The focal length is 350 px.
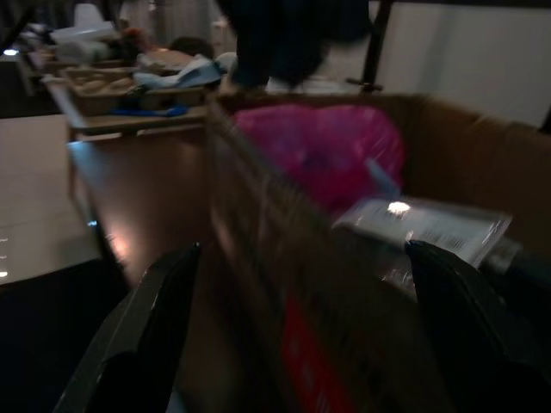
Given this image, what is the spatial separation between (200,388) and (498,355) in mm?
227

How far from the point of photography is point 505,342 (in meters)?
0.07

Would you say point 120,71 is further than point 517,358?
Yes

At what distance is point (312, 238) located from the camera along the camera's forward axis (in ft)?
0.53

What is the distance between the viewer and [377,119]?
14.80 inches

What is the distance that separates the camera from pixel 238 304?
1.032ft

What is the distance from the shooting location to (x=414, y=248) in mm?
101

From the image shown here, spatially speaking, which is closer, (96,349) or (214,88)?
(96,349)

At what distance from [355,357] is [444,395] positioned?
4.1 centimetres

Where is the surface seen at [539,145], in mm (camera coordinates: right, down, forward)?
(267, -59, 344)

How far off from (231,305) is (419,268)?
24.1cm

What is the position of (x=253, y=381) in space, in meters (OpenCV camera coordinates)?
(-0.015, 0.130, 0.253)

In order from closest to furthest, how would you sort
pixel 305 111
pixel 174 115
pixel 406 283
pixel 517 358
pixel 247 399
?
pixel 517 358, pixel 406 283, pixel 247 399, pixel 305 111, pixel 174 115

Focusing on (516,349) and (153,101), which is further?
(153,101)

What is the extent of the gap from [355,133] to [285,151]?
0.268ft

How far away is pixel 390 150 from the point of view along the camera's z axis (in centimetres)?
37.0

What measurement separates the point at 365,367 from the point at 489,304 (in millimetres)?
65

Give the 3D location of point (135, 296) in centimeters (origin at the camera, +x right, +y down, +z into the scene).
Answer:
(-3.2, 2.1, 7.9)

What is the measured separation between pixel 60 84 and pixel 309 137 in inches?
32.93

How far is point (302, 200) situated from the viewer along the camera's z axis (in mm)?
159

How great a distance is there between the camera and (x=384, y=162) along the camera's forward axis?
35.9 cm

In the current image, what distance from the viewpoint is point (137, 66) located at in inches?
40.16

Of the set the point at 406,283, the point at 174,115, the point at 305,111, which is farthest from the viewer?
the point at 174,115
